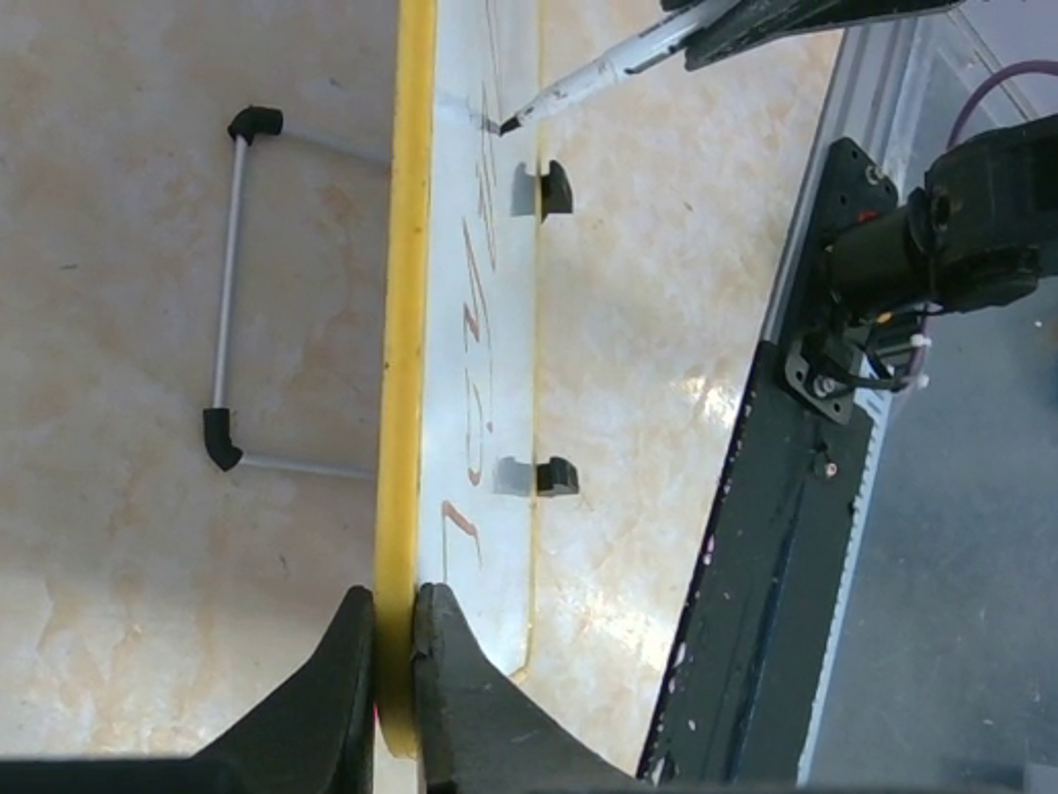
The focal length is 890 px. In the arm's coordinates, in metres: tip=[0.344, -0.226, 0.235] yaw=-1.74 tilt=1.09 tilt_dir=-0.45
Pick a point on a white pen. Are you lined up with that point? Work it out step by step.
White pen: pixel (618, 60)
Spot straight below the gripper: (131, 618)
Gap right in the picture ≈ 0.094 m
Gap up in the picture ≈ 0.159 m
Picture right, in the arm's axes = (cos(yaw), sin(yaw)) = (cos(-1.74), sin(-1.74)) = (-0.168, -0.986)
Picture up, in the arm's axes = (-sin(yaw), cos(yaw)) = (0.986, -0.168)
Move = gap right × picture right + gap up × picture up = 0.094 × (-0.168, -0.986) + 0.159 × (0.986, -0.168) = (0.141, -0.119) m
New position = tip + move = (0.344, -0.226) + (0.141, -0.119) = (0.485, -0.345) m
Length of the move = √(0.141² + (-0.119)²) = 0.185 m
Lined up (within 0.02 m)? 0.185 ≥ 0.02, so no
